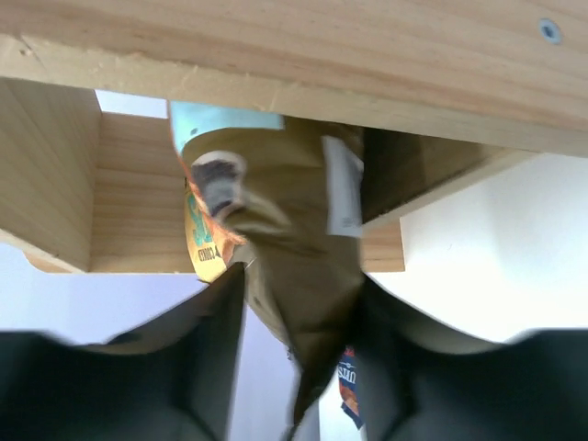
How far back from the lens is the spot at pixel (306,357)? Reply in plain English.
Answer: About 10.9 cm from the camera.
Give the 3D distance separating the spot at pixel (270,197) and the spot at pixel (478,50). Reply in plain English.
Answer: It's about 7.5 cm.
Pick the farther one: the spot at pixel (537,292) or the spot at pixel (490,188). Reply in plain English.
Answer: Looks like the spot at pixel (490,188).
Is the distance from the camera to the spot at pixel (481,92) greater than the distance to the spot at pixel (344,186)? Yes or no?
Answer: no
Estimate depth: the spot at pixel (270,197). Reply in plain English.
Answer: It's about 11.5 cm away.
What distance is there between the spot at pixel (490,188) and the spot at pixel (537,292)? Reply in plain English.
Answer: roughly 11.8 cm
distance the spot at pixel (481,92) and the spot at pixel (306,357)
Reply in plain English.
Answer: About 9.2 cm apart.
